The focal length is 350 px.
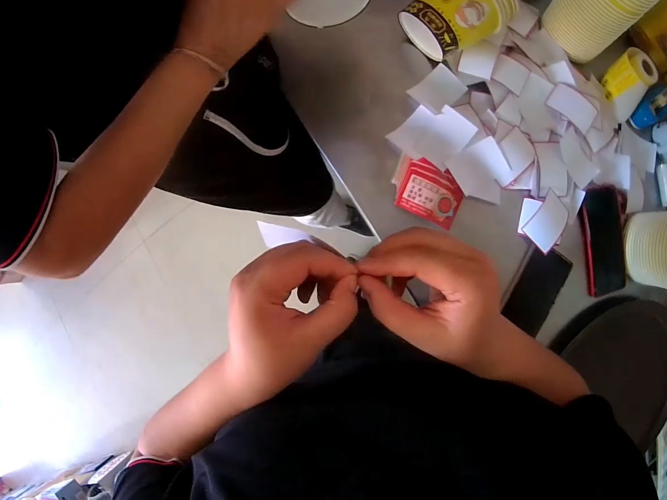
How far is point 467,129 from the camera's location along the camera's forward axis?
412 mm

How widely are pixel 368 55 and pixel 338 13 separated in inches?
8.38

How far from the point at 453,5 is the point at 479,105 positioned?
14.9 cm

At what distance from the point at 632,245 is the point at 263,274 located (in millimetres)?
573

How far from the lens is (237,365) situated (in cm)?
21.4

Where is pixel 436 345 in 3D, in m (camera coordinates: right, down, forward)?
(0.067, 0.062, 0.213)

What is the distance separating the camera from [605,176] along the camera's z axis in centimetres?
40.1

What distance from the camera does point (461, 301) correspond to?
7.72 inches

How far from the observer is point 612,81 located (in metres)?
0.363

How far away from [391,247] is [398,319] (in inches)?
1.83

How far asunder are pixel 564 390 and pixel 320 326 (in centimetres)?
22.8

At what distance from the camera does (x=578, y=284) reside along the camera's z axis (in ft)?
1.392

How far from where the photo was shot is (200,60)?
0.235 meters

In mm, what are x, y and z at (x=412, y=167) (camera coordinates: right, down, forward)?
(105, -108, 439)

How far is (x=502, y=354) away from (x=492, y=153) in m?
0.291

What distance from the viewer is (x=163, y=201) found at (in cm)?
152.9

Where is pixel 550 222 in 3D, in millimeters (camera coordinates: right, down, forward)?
(310, -39, 421)

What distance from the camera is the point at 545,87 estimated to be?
421mm
